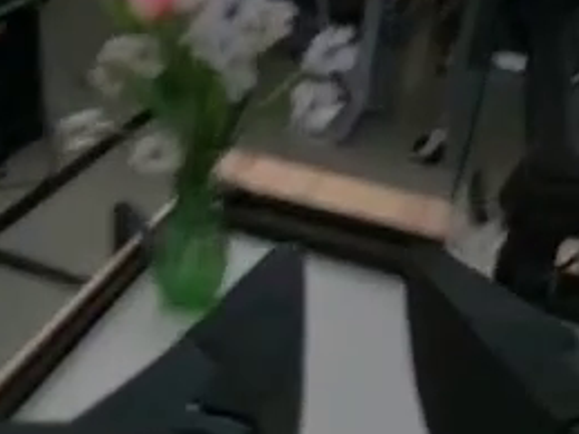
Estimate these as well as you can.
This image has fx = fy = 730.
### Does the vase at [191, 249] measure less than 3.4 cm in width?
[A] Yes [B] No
B

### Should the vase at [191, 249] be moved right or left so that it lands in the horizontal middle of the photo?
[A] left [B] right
B

